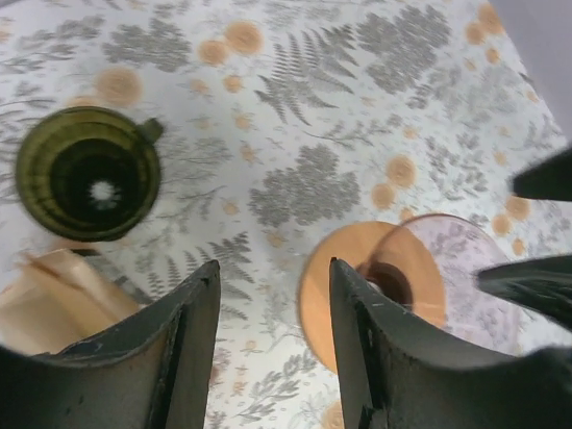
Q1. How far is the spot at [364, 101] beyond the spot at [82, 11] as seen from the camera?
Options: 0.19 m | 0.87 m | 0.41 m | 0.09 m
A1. 0.09 m

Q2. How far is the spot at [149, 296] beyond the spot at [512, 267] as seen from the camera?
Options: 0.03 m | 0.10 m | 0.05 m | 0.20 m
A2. 0.20 m

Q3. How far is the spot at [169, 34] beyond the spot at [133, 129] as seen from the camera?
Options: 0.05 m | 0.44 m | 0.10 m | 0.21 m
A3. 0.10 m

